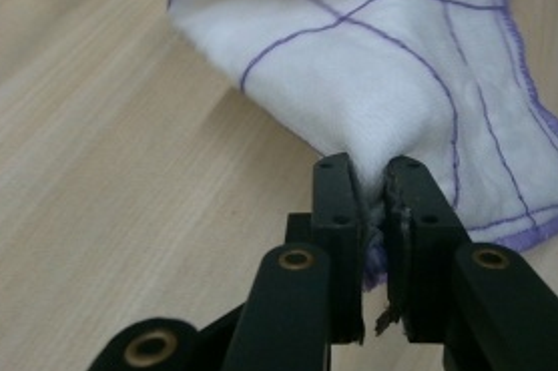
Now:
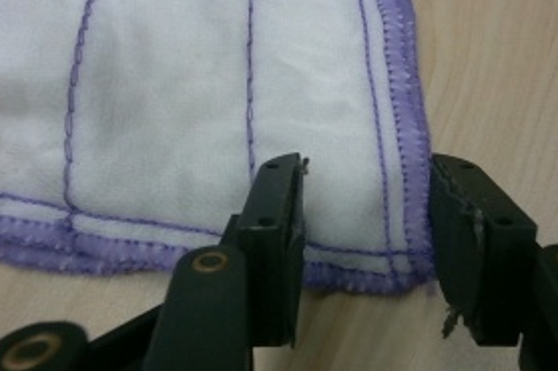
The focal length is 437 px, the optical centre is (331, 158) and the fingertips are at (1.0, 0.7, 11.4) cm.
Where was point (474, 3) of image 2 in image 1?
[541, 65]
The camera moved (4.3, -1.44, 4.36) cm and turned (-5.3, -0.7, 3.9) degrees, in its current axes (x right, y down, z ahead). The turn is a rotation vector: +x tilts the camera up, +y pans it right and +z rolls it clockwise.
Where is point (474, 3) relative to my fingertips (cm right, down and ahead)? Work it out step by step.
Same point in image 1: (541, 65)
Lens distortion: small
With the camera's turn undone = (541, 65) rotated by (5.3, 0.7, -3.9) degrees = (545, 6)
Shift in x = 545 - 474 = 71 px
Pixels from centre = 545 - 331 = 214 px
Depth = (focal length * move right - pixels from centre * move ahead) / shift = (437 * 4.3 - 214 * 4.36) / 71 = (1879.1 - 933.04) / 71 = 946.06 / 71 = 13.3 cm
Right of the camera = (x - centre x) * depth / focal length = (474 - 331) * 13.3 / 437 = 4.4 cm
Down from the camera = (y - centre y) * depth / focal length = (3 - 158) * 13.3 / 437 = -4.7 cm
From the fingertips = (right, down, depth) - fingertips = (4.4, -4.7, 13.3) - (1.0, 0.7, 11.4) = (3.4, -5.4, 1.9) cm
Is that point where the fingertips would close? no
